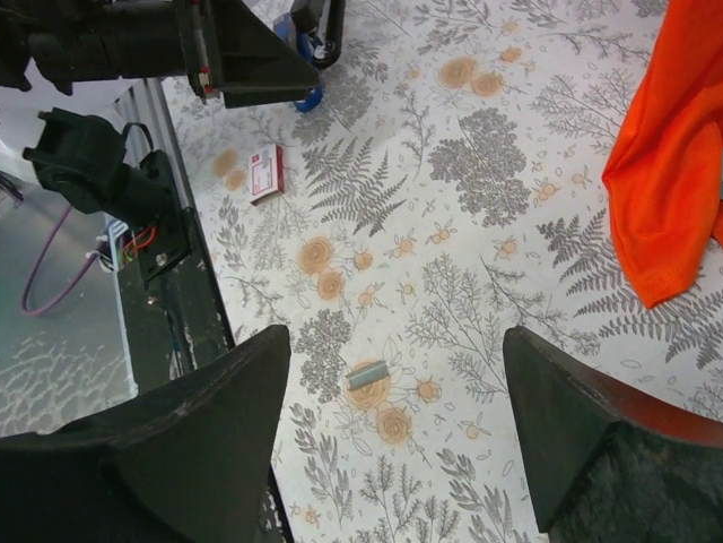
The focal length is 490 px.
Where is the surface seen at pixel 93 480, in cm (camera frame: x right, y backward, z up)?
(-3.0, -5.7, -2.4)

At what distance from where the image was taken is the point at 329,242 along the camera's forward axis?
489 mm

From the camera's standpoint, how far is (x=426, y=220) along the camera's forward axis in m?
0.445

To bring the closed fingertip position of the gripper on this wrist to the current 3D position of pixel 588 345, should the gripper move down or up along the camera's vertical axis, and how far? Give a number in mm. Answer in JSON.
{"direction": "down", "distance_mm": 33}

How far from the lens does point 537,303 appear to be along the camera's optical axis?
1.201 feet

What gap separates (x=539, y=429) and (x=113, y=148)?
554mm

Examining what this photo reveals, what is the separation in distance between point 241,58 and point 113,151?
23.9 centimetres

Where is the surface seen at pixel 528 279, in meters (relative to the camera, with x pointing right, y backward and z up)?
(0.132, -0.377, -0.007)

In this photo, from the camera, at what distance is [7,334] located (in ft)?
2.274

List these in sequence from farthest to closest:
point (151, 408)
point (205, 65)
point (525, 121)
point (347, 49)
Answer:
1. point (347, 49)
2. point (525, 121)
3. point (205, 65)
4. point (151, 408)

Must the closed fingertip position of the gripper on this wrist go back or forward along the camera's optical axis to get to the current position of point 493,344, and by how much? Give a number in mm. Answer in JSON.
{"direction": "forward", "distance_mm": 222}

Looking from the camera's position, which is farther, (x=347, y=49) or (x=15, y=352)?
(x=15, y=352)

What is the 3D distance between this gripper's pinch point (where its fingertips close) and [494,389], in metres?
0.236

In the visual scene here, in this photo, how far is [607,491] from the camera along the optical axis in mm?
74

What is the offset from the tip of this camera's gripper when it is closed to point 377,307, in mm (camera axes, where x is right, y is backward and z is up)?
(4, -285, -12)

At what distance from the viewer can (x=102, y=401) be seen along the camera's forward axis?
55.1 cm

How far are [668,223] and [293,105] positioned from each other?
17.23 inches

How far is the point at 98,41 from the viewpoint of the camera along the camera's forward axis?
372 mm

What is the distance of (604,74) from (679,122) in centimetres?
12.9

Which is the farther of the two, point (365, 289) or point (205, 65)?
point (365, 289)

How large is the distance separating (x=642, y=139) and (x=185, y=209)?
502 millimetres

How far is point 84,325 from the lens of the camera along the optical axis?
620mm

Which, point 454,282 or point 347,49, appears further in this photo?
point 347,49

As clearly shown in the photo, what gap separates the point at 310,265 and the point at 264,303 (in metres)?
0.060

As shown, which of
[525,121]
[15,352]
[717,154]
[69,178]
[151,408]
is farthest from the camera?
[15,352]

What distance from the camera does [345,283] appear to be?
18.12 inches

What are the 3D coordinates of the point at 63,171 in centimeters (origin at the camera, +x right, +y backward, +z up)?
(-29.7, -51.1, 10.0)
